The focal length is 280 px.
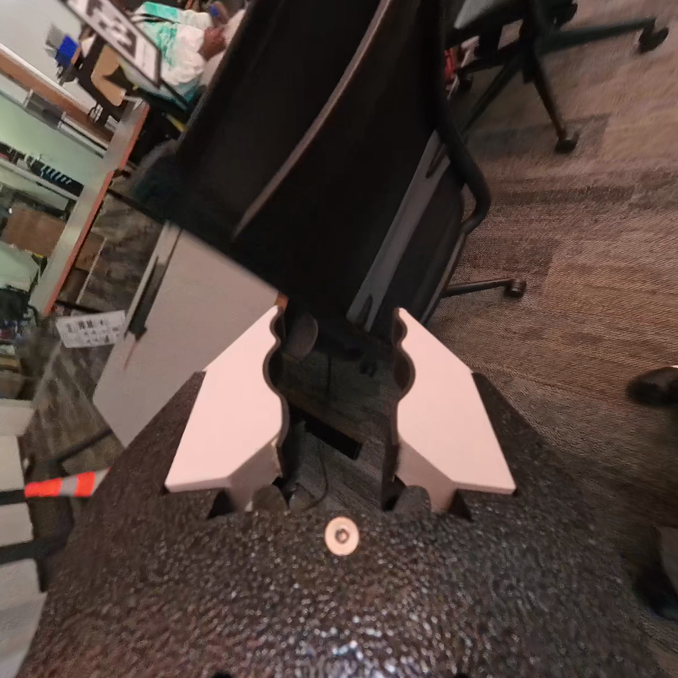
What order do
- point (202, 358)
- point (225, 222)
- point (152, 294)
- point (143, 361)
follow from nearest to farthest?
point (225, 222) < point (202, 358) < point (143, 361) < point (152, 294)

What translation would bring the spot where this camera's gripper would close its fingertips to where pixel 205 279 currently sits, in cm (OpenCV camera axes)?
(-35.7, -14.3, 60.8)

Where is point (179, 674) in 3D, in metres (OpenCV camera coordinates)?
(-0.020, 0.043, 0.036)

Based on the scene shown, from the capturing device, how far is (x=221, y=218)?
0.212 metres

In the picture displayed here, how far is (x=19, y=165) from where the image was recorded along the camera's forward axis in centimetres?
476.9

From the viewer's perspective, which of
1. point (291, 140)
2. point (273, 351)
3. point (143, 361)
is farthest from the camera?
point (143, 361)

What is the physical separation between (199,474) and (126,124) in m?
3.511

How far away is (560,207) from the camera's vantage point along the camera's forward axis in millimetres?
1010

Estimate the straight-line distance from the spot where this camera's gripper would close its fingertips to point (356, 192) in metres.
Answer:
0.306

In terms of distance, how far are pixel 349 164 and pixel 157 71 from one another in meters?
1.390

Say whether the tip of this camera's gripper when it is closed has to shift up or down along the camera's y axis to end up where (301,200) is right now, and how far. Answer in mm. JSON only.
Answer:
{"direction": "up", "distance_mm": 111}

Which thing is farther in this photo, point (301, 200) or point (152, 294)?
point (152, 294)

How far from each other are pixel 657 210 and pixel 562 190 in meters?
0.269

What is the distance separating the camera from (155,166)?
16.7 cm

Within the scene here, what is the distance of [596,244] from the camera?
3.029 feet

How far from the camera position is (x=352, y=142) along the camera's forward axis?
27.7 cm

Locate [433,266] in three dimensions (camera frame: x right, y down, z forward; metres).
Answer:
(0.232, -0.178, 0.695)

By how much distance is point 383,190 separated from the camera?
1.506ft

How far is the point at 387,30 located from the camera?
0.769 feet

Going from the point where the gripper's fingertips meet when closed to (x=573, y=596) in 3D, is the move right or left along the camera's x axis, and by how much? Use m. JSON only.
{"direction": "right", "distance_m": 0.037}

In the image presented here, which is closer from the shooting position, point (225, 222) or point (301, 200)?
point (225, 222)

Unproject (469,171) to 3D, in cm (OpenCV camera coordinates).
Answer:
(28.3, -36.3, 61.8)

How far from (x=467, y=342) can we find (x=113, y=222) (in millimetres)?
5698

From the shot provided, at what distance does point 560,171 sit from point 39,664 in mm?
1469

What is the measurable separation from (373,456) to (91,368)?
368.8 cm

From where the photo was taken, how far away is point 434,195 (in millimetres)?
613

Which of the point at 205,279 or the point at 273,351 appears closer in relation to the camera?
the point at 273,351
